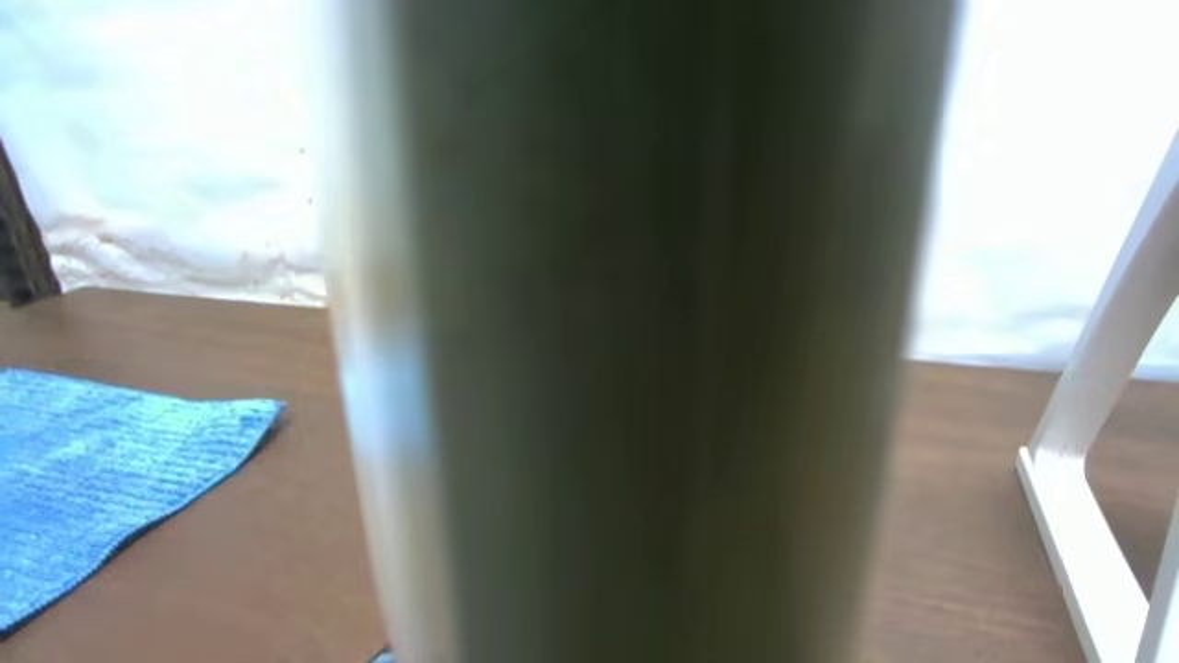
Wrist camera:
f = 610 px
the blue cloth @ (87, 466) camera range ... 39 centimeters.
